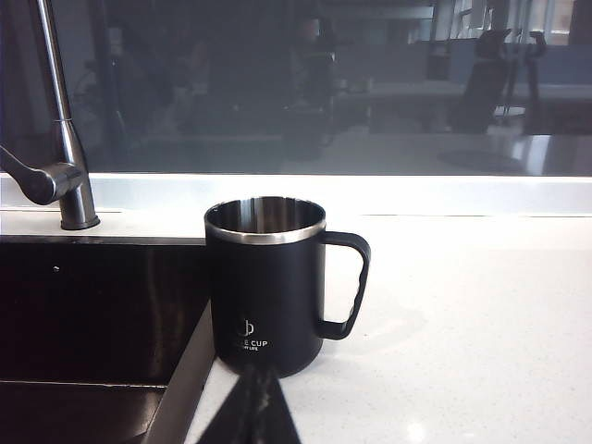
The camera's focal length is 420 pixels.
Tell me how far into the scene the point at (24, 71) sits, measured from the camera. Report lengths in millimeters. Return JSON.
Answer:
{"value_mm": 577}
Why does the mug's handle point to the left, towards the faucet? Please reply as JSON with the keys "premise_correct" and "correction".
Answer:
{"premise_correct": false, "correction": "The mug's handle points to the right, away from the faucet."}
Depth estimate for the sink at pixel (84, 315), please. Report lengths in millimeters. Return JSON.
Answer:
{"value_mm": 530}
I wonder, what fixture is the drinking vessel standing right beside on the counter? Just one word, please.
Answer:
Sink
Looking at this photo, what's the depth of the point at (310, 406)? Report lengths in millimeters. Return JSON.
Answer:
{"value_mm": 265}
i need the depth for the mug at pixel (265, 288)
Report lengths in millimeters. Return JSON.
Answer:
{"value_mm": 256}
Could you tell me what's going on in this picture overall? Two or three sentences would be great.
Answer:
A black mug with a shiny metal rim stands on a pale countertop, right by the edge of a dark sink with a metal faucet. Behind the counter is a dark glossy panel that reflects a room with windows. The dark tip of what looks like the gripper pokes in at the bottom of the view.
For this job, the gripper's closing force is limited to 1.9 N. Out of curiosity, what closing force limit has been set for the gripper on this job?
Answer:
The gripper's closing force is limited to 1.9 N.
